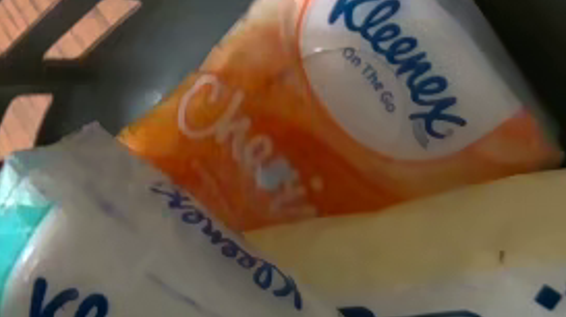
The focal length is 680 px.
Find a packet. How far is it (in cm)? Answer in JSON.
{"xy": [353, 108], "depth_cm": 11.0}
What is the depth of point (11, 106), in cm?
13.8
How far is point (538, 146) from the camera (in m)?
0.104
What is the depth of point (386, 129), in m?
0.109
